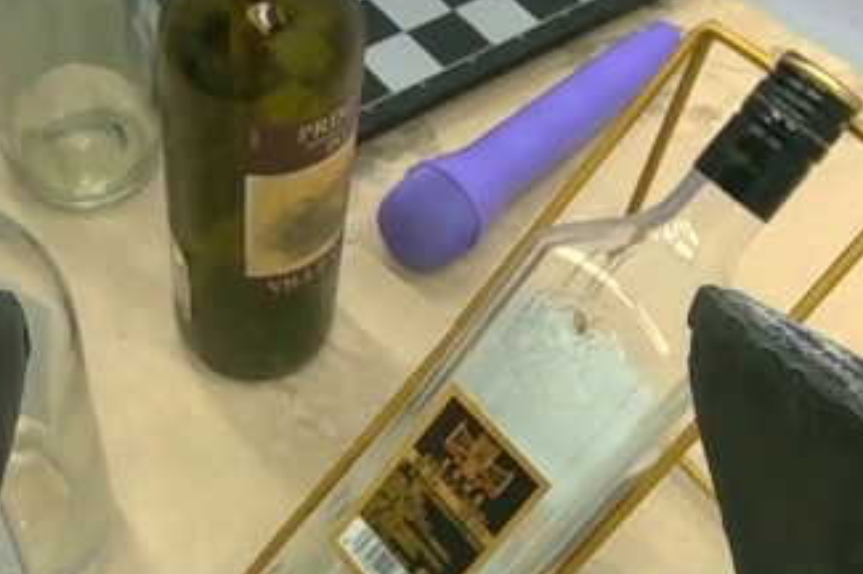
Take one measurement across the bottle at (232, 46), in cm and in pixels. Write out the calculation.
True span ~ 7.0 cm
Edge pixels: (159, 44), (363, 52)
Apparent span = sqrt((363 - 159)**2 + (52 - 44)**2) = 204 px
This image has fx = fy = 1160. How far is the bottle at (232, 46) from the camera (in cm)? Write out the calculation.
Distance from the camera = focal length * true span / apparent span = 1160 * 7.0 / 204 = 39.8 cm
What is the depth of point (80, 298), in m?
0.54
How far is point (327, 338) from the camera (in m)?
0.53
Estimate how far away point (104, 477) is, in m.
0.45
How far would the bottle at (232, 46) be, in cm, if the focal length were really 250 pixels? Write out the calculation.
Distance from the camera = focal length * true span / apparent span = 250 * 7.0 / 204 = 8.6 cm
